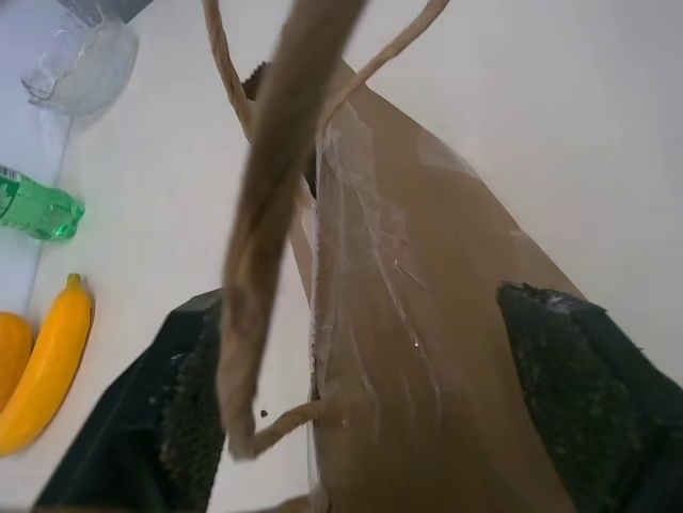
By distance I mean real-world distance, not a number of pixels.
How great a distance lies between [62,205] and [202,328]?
48.6 cm

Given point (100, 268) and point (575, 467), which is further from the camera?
point (100, 268)

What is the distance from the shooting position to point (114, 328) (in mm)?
380

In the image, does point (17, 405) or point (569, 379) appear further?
point (17, 405)

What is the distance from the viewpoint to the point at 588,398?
68 millimetres

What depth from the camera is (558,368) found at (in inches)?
2.97

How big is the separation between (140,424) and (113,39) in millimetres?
651

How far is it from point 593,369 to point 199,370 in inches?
2.52

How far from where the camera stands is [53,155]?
576 mm

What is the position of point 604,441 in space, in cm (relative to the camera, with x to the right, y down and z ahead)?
(4.1, 2.9, 6.5)

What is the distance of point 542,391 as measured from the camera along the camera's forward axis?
0.264ft

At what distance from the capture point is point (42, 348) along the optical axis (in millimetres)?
370

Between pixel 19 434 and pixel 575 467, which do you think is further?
pixel 19 434

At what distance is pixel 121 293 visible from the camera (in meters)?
0.39

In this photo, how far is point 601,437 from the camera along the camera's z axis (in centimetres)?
6.5

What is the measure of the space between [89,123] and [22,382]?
34.7 cm

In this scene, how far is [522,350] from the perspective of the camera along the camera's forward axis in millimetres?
90

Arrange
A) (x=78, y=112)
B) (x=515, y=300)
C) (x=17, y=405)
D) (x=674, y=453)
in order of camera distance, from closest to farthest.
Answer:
(x=674, y=453) < (x=515, y=300) < (x=17, y=405) < (x=78, y=112)

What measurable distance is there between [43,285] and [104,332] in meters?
0.16

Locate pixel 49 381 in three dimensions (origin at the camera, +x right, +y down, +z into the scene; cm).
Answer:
(-25.1, 10.8, 36.2)

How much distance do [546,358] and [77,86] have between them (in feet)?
2.15

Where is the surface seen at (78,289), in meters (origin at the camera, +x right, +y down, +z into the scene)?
(-0.250, 0.031, 0.401)

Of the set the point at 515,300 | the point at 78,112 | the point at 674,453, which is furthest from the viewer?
the point at 78,112
